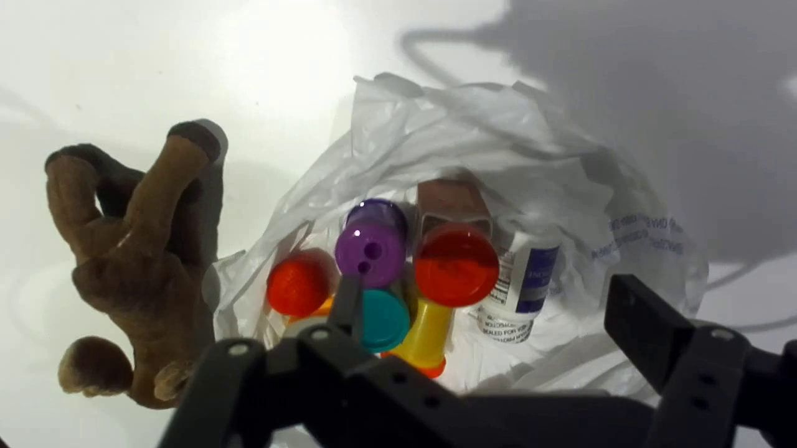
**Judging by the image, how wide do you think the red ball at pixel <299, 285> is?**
4.7 cm

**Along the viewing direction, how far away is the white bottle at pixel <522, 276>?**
30.1 cm

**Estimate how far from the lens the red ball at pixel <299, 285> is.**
31.7 cm

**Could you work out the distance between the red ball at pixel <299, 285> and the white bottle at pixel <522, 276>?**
15.1 cm

